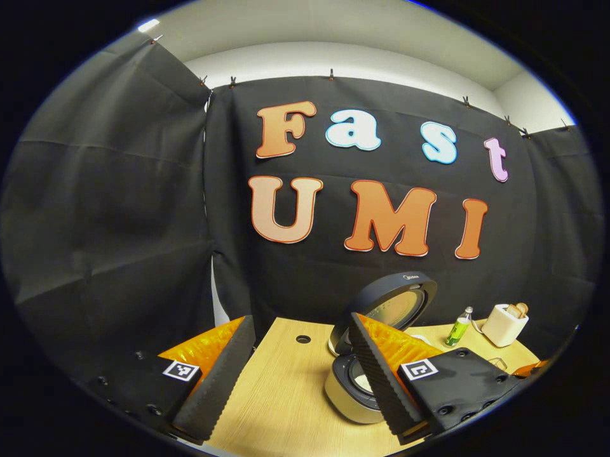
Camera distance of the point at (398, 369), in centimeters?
Roughly 6.5 cm
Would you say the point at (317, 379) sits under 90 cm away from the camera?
Yes
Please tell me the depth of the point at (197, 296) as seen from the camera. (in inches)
Roughly 31.4 in
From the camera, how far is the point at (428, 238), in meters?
Roughly 0.741 m
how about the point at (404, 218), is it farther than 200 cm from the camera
No
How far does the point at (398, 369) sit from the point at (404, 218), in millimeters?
Roughly 776 mm
